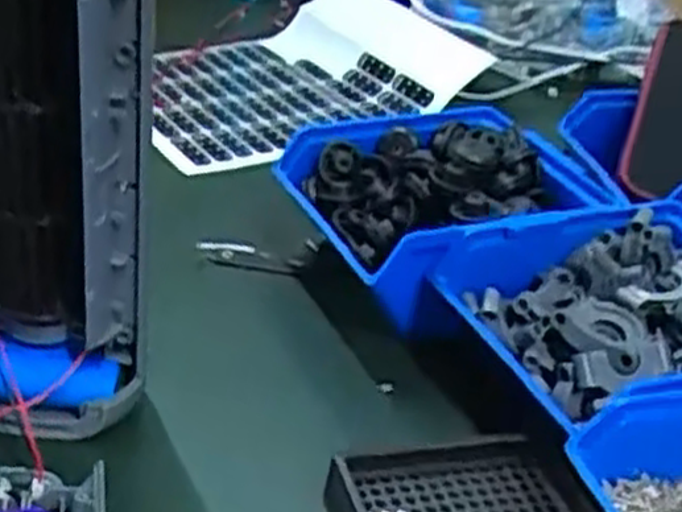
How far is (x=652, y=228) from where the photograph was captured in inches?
18.45

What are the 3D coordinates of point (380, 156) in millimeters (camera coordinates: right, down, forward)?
(19, -50, 511)

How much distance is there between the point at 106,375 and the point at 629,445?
20.2cm

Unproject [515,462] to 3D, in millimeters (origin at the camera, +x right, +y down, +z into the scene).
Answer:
(68, 82, 390)

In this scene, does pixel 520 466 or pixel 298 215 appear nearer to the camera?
pixel 520 466

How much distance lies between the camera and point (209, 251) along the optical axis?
525 millimetres

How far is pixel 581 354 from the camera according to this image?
410 mm

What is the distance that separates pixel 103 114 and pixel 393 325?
0.181 m

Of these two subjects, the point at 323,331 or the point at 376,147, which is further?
the point at 376,147

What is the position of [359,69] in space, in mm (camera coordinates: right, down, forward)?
(12, -136, 737)

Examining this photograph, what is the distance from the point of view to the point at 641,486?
1.214 feet

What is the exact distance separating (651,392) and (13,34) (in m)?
0.254

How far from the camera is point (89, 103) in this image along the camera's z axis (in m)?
0.326

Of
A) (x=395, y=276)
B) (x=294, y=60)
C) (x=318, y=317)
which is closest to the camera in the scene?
(x=395, y=276)

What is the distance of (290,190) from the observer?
0.513 meters

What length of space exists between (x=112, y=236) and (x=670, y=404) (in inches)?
8.31

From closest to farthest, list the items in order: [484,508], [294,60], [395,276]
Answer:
1. [484,508]
2. [395,276]
3. [294,60]

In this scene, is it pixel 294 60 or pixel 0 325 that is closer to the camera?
pixel 0 325

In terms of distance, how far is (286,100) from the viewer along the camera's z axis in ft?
2.353

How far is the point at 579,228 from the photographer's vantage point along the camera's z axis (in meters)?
0.473

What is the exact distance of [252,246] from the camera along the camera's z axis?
525 mm

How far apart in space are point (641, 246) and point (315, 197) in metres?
0.158

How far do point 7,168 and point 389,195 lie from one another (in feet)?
0.650
